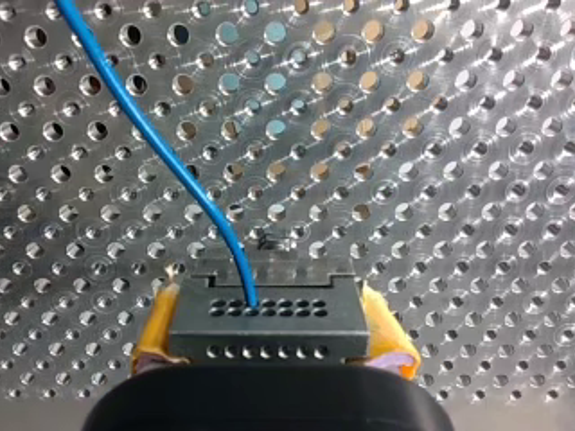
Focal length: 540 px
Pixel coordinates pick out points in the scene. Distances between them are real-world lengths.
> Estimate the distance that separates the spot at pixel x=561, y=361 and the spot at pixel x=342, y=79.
19.7cm
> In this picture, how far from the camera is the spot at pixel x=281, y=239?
26.5cm
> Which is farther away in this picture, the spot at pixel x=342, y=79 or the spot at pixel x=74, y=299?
The spot at pixel x=74, y=299
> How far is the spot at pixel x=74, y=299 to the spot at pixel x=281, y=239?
11.4cm
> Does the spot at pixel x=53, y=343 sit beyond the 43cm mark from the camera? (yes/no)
No
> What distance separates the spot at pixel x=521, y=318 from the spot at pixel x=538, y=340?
1.7cm
